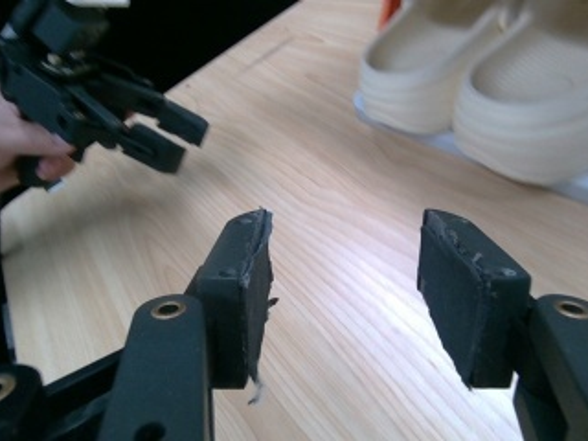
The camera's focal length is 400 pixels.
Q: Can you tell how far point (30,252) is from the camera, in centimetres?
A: 39.1 centimetres
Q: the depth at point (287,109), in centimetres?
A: 39.2 centimetres
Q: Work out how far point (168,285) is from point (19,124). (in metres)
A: 0.156 metres
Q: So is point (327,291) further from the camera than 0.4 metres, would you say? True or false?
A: false
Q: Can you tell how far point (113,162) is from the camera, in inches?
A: 17.6 inches
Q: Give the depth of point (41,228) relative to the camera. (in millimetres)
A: 411 millimetres
